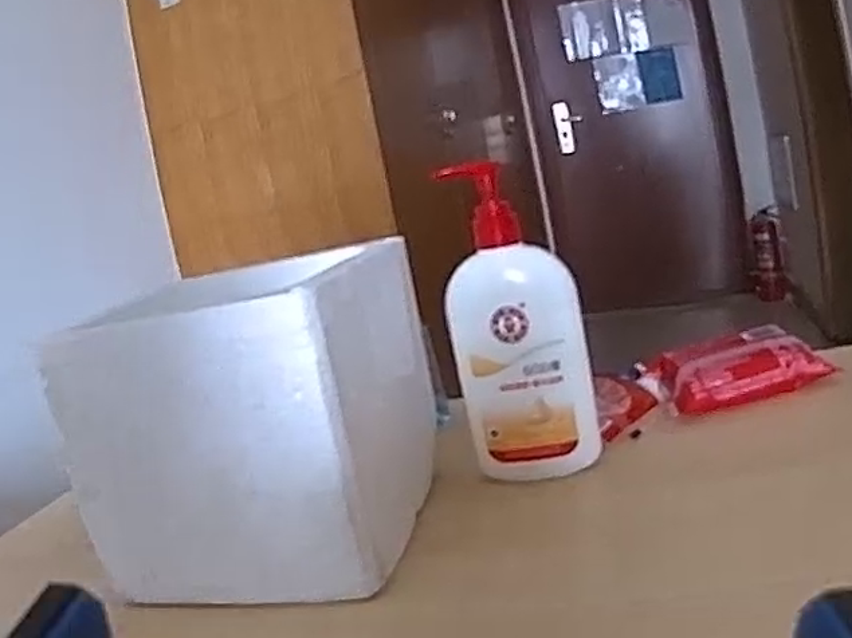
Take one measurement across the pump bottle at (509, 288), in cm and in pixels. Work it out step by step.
Physical size ≈ 19.7 cm
Edge pixels: (489, 162), (540, 478)
Size in the image = sqrt((540 - 489)^2 + (478 - 162)^2) = 320 px
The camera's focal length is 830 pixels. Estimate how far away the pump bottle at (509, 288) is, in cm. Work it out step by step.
Distance from the camera = focal length * physical size / size in the image = 830 * 19.7 / 320 = 51.1 cm
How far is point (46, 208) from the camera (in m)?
1.538
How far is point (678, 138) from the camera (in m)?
4.026
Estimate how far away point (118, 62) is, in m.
1.808
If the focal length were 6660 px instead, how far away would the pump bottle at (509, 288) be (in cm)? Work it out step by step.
Distance from the camera = focal length * physical size / size in the image = 6660 * 19.7 / 320 = 410.0 cm
